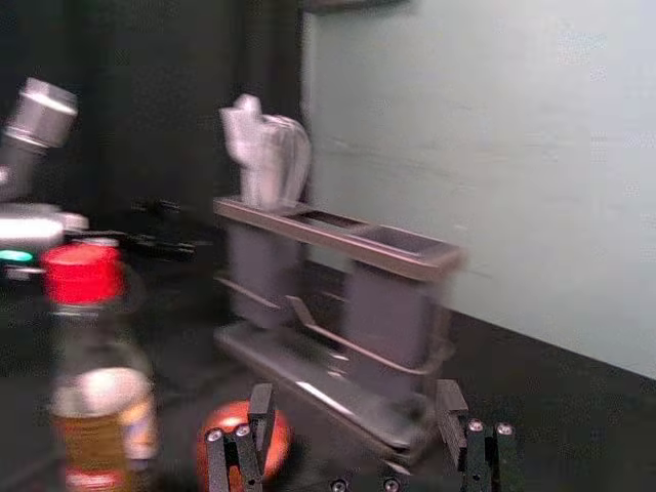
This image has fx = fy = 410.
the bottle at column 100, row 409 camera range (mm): 213
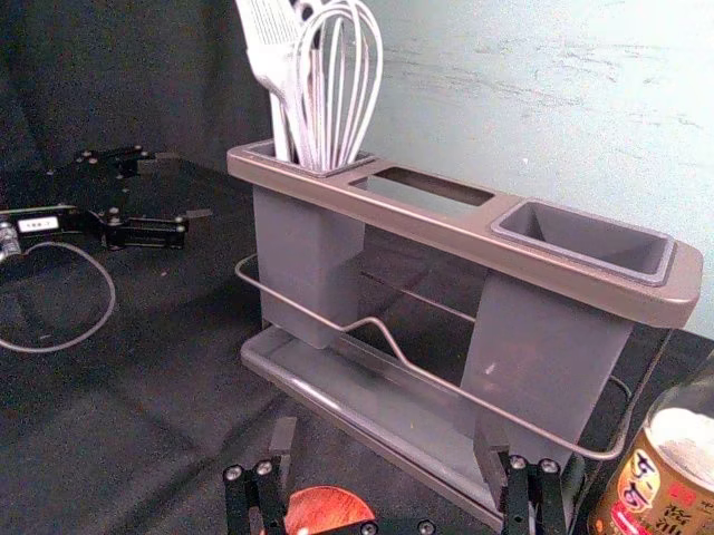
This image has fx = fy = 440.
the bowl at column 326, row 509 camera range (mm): 212
